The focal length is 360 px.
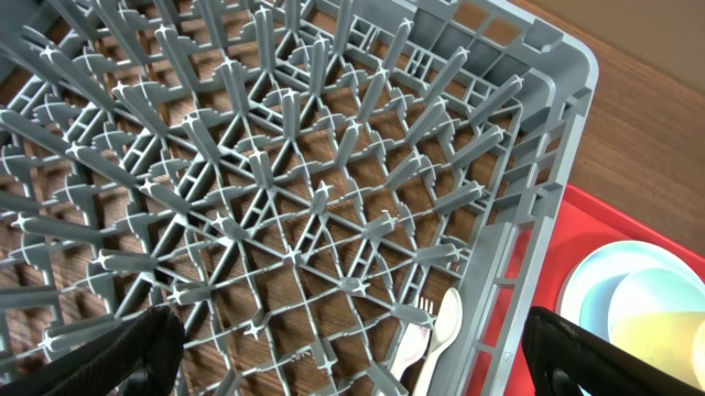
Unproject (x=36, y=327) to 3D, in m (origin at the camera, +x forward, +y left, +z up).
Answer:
(0.282, 0.252, -0.102)

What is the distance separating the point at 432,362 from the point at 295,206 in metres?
0.179

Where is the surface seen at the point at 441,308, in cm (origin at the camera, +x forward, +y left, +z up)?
(31.8, -7.8, -9.7)

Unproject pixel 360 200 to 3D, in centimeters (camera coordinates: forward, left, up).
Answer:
(33.3, -0.7, -0.1)

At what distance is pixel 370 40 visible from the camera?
38.0 centimetres

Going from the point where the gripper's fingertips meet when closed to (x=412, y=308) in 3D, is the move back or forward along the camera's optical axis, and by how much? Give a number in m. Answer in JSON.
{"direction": "forward", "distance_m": 0.198}

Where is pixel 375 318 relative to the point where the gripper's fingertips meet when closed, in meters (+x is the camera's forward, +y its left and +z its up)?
(0.226, -0.020, -0.074)

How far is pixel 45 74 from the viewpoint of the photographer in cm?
30.7

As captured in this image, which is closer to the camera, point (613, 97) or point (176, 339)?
point (176, 339)

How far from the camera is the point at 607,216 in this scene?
0.382 m

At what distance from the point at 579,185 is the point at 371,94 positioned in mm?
261

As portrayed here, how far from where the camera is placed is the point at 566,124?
29.5 centimetres

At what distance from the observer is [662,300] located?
31.8cm

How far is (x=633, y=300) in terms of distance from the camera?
31.7cm

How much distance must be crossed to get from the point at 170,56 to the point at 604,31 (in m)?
0.509

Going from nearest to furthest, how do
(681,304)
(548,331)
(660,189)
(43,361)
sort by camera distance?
(548,331), (43,361), (681,304), (660,189)

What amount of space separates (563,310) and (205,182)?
0.365 metres

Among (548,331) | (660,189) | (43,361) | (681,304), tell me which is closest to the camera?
(548,331)

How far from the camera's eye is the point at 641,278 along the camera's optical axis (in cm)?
32.2

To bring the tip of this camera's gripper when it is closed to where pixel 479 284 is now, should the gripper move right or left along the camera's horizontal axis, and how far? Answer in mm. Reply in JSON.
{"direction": "right", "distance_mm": 107}

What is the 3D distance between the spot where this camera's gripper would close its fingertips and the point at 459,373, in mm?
216

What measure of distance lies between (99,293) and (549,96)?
434 millimetres

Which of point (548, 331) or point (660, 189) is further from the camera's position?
point (660, 189)

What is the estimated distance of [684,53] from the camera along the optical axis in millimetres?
466

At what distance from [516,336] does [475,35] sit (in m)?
0.267

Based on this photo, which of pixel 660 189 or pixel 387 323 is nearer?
pixel 387 323

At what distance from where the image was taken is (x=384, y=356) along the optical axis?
31.9cm
